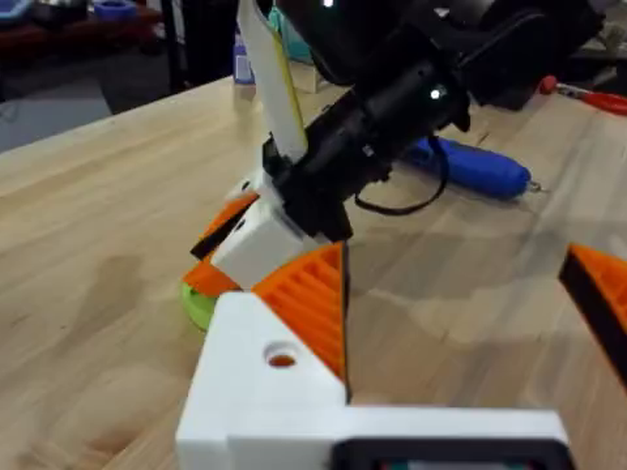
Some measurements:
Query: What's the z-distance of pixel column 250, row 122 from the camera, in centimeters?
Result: 67.6 cm.
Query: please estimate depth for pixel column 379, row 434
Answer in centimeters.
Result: 8.8 cm.
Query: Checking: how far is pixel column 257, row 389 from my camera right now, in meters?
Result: 0.105 m.
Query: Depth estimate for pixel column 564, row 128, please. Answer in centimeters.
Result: 71.1 cm.
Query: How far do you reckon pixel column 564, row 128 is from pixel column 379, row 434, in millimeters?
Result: 754 mm.
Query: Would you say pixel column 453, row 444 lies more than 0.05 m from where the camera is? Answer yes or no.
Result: Yes.
